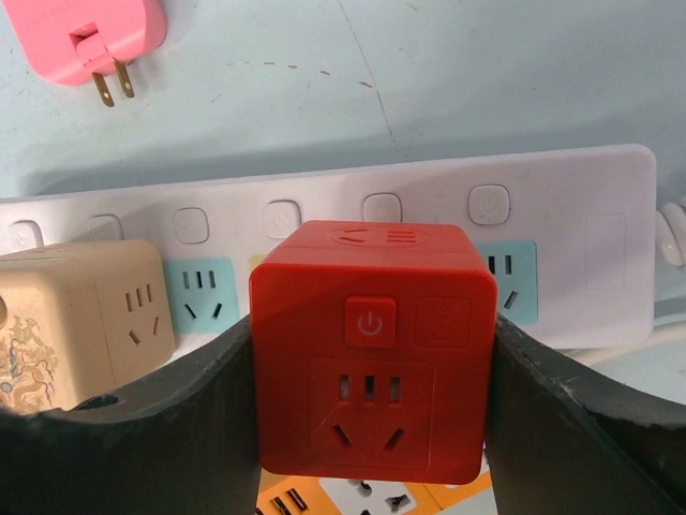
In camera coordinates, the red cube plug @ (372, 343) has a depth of 10.8 cm.
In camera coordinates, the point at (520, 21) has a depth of 18.7 cm.
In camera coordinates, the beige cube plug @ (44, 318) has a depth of 15.5 cm.
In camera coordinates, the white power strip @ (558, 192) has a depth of 16.8 cm.
